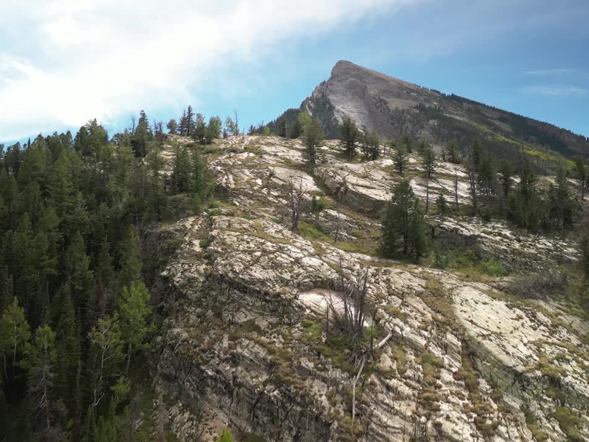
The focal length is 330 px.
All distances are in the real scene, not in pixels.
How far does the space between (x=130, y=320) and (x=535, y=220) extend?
223ft

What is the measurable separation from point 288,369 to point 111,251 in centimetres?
4226

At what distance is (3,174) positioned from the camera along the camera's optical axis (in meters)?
71.4

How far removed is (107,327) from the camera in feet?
128

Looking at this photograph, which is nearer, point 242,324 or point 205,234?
point 242,324

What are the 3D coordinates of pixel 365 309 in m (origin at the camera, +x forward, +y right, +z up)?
(36.35, 7.49, -9.58)

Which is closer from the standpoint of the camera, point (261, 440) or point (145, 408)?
point (261, 440)

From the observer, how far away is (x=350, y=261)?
153 ft

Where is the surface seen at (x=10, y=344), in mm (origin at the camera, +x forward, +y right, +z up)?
(41033, -37413, -16299)

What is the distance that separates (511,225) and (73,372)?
72.8m

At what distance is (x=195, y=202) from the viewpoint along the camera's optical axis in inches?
2352

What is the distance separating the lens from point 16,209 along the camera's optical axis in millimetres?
61584

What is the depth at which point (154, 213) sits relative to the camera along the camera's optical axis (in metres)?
60.5

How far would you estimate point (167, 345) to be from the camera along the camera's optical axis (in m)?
39.2

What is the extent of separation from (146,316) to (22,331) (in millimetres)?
16347

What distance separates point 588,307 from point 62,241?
8011 cm

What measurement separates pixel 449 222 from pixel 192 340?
162 feet

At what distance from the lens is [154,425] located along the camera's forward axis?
33281 millimetres

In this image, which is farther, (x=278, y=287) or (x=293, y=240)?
(x=293, y=240)

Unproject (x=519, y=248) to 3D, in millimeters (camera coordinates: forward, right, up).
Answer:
(55910, 35907, -4413)

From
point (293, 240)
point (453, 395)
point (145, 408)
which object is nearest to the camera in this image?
point (453, 395)

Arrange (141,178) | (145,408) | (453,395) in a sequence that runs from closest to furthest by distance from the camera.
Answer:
(453,395), (145,408), (141,178)

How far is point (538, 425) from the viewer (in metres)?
27.6
